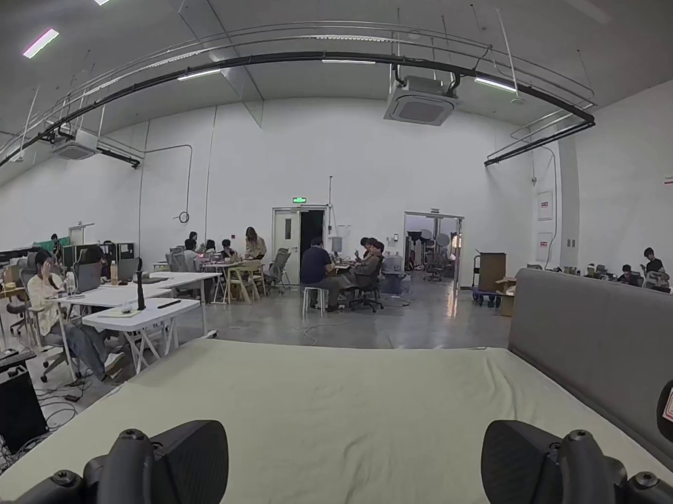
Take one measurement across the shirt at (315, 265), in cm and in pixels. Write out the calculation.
Actual size ≈ 56.5 cm
Edges: (313, 283), (318, 246)
Size in pixels = √((318 - 313)² + (283 - 246)²) = 37 px
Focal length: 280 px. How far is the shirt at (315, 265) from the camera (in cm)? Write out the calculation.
Depth = focal length · actual size / size in pixels = 280 · 56.5 / 37 = 427.6 cm
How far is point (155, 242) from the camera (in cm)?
694.3
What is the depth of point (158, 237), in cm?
692.6
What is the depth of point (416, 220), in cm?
750.8
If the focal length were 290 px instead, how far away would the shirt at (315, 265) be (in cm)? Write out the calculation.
Depth = focal length · actual size / size in pixels = 290 · 56.5 / 37 = 442.8 cm
